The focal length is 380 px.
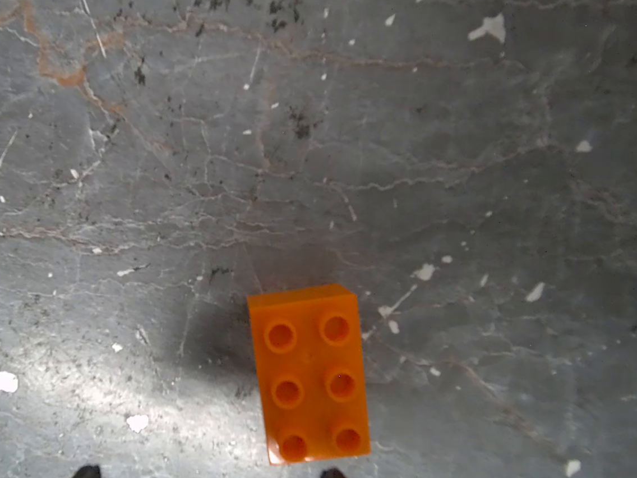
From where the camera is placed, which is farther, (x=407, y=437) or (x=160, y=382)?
(x=407, y=437)

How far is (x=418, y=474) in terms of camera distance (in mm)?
145

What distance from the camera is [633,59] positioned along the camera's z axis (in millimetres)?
150

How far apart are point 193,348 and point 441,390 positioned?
0.289 ft

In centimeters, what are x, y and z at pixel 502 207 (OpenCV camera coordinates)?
(5.7, -0.9, 14.5)

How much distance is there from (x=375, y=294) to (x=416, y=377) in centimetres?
3.1

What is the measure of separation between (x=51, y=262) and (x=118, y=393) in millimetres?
50

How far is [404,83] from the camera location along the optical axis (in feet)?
0.444

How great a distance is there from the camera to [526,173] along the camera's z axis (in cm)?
14.6

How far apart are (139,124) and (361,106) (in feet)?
0.237

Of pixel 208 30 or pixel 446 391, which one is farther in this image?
pixel 446 391

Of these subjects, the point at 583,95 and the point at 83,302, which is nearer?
the point at 83,302

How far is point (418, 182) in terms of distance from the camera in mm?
138

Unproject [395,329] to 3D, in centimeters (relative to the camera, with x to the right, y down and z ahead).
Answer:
(2.5, 3.0, 14.0)

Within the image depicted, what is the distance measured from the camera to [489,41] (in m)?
0.140

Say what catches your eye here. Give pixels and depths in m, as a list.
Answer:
- short orange brick (310, 376): 0.114 m

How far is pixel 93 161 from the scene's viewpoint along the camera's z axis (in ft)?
0.373

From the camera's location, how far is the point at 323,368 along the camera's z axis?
11.5cm
